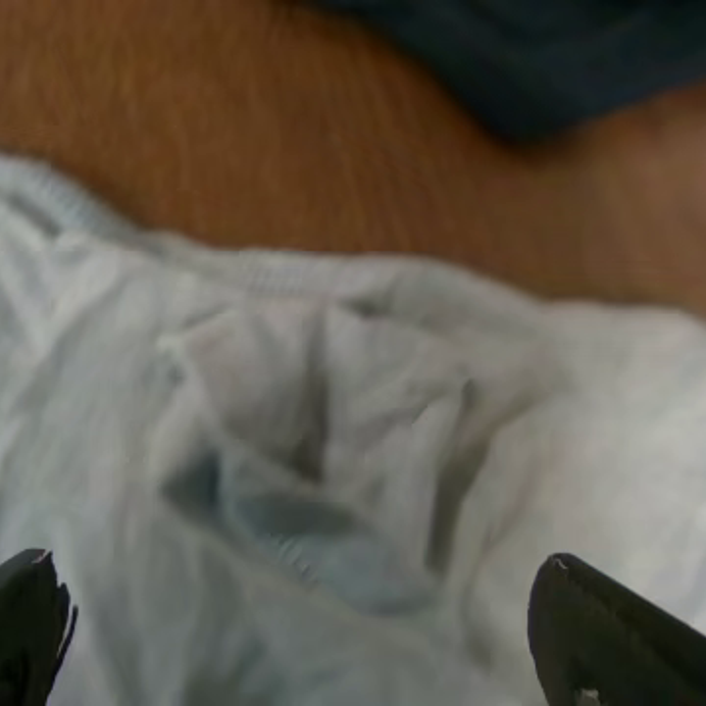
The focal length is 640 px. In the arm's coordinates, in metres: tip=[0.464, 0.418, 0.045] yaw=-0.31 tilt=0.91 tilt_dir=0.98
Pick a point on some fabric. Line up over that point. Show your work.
Fabric: at (299, 440)
Spot straight below the gripper: (220, 602)
Gap right in the picture ≈ 0.015 m
Gap up in the picture ≈ 0.036 m
Picture right, in the arm's axes = (cos(yaw), sin(yaw)) = (cos(-0.31), sin(-0.31)) = (0.952, -0.305)
Picture up, in the arm's axes = (-sin(yaw), cos(yaw)) = (0.305, 0.952)
Move = gap right × picture right + gap up × picture up = 0.015 × (0.952, -0.305) + 0.036 × (0.305, 0.952) = (0.025, 0.030) m
New position = tip + move = (0.464, 0.418) + (0.025, 0.030) = (0.489, 0.448) m
Length of the move = √(0.025² + 0.030²) = 0.039 m
Lined up to begin with (within 0.02 m)? 0.039 ≥ 0.02, so no
